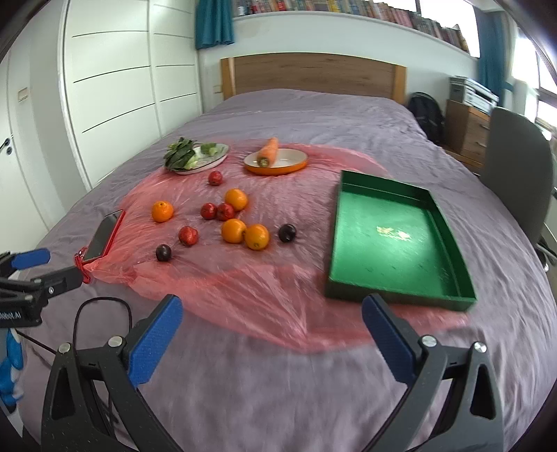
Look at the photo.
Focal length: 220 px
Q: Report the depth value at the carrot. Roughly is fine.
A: The camera is separated from the carrot by 20 inches.
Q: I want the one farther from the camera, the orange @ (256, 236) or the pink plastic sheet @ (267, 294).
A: Comparing the orange @ (256, 236) with the pink plastic sheet, the object at greater depth is the orange.
